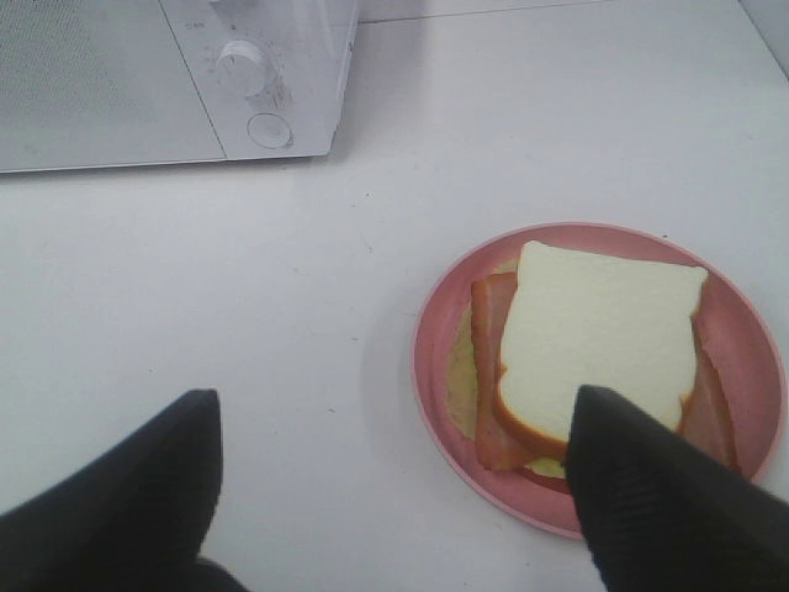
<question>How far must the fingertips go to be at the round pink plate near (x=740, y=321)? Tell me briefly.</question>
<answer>Roughly 324 millimeters.</answer>
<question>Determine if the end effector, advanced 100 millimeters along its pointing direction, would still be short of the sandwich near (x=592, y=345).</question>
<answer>yes</answer>
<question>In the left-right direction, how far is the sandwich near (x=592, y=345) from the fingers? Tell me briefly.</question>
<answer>About 114 millimeters to the right, I think.</answer>
